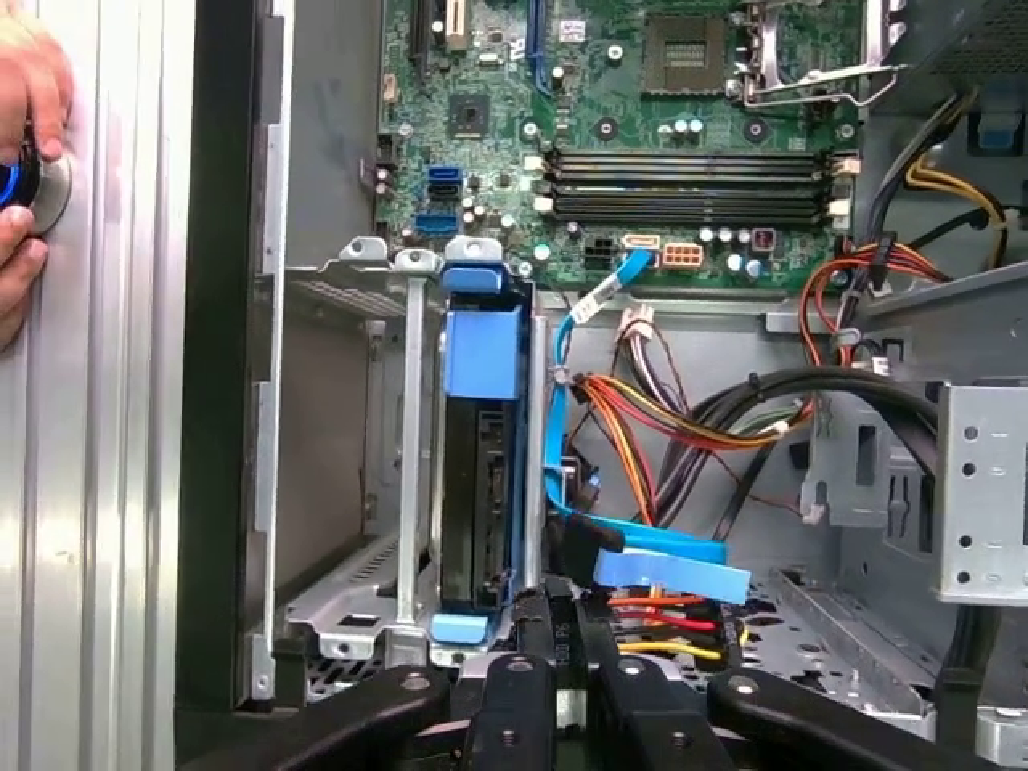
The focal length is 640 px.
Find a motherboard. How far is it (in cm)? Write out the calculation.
Pixel: (580, 132)
Edge pixels: (378, 147), (855, 147)
Size in pixels = 855 - 378 = 477 px
True size ≈ 24.1 cm
Distance from the camera = focal length * true size / size in pixels = 640 * 24.1 / 477 = 32.3 cm
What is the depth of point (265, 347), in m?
0.189
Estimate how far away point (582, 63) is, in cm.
32.6
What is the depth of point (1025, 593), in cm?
17.3
